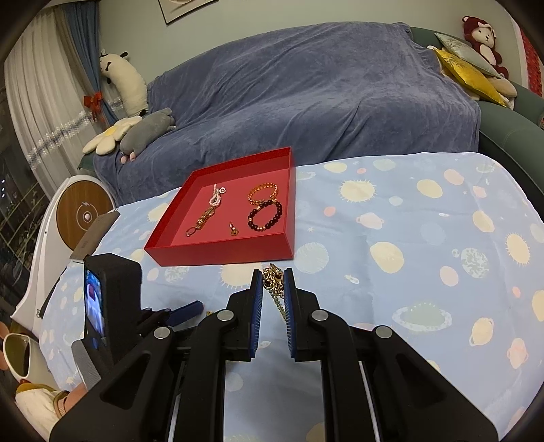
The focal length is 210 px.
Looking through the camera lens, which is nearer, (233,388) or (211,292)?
(233,388)

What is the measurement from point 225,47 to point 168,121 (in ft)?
2.21

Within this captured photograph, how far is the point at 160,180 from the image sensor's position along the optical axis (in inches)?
39.13

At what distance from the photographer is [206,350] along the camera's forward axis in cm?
5.6

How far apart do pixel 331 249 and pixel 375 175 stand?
0.623ft

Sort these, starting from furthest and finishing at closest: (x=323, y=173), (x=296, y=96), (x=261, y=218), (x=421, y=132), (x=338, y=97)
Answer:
(x=296, y=96) > (x=338, y=97) > (x=421, y=132) > (x=323, y=173) > (x=261, y=218)

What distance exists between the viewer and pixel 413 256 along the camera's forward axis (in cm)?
21.9

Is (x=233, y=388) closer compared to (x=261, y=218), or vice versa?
(x=233, y=388)

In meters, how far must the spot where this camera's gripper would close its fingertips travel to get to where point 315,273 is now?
0.13

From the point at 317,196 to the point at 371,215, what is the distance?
0.336 feet

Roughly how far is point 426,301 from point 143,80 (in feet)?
7.31

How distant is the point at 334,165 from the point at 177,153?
807 millimetres

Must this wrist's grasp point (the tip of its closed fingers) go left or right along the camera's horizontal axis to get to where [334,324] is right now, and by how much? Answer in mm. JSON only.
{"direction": "right", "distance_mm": 22}

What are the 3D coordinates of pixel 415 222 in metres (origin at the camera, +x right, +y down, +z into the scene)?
(0.208, 0.002, 0.252)

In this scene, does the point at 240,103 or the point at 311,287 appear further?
the point at 240,103

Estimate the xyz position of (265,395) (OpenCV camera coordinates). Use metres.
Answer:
(-0.007, 0.172, 0.153)

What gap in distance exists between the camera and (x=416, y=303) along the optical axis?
0.18m

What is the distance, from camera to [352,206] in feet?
1.03

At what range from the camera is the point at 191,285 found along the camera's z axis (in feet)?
0.92

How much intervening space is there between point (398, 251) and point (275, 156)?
11.85 inches

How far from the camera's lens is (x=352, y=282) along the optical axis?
0.22 m

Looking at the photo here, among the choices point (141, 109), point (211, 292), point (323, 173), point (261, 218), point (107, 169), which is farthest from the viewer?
point (141, 109)

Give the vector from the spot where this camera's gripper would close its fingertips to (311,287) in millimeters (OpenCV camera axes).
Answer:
(45, 43, 106)

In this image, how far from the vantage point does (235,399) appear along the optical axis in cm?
15.3

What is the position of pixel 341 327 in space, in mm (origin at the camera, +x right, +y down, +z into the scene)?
(26, 40, 67)

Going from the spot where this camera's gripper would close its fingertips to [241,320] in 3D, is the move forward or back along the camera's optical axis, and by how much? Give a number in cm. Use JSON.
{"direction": "back", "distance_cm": 5.2}

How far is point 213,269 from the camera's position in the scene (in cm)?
29.3
